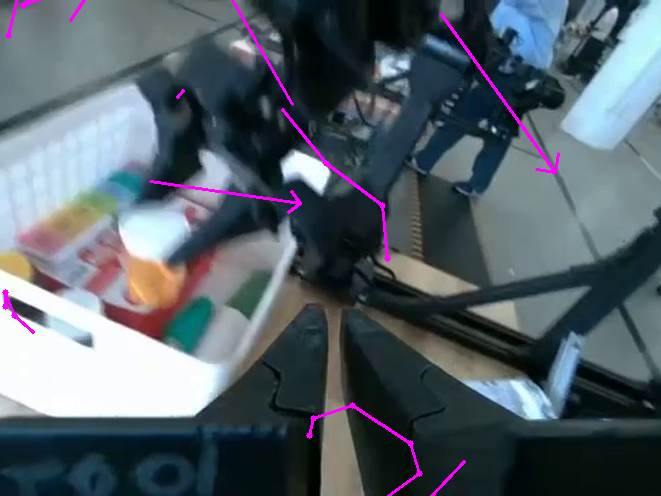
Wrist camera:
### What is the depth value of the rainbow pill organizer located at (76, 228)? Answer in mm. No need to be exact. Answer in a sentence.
The z-distance from the camera to the rainbow pill organizer located at (76, 228) is 499 mm.

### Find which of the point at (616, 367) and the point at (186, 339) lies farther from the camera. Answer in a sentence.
In this photo, of the point at (616, 367) and the point at (186, 339), the more distant one is the point at (616, 367).

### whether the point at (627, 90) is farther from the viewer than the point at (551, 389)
yes

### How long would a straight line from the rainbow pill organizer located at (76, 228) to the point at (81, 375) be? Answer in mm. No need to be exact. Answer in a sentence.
The distance of the rainbow pill organizer located at (76, 228) from the point at (81, 375) is about 205 mm.

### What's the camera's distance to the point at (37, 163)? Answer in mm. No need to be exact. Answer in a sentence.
The camera is separated from the point at (37, 163) by 449 mm.

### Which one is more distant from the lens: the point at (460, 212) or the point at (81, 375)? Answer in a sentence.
Between the point at (460, 212) and the point at (81, 375), the one lying at greater depth is the point at (460, 212).

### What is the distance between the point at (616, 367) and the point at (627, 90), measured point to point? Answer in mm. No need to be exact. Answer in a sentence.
Going straight from the point at (616, 367) to the point at (627, 90) covers 3789 mm.

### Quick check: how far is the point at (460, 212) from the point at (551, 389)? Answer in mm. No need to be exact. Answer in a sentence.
Going straight from the point at (460, 212) to the point at (551, 389) covers 2564 mm.

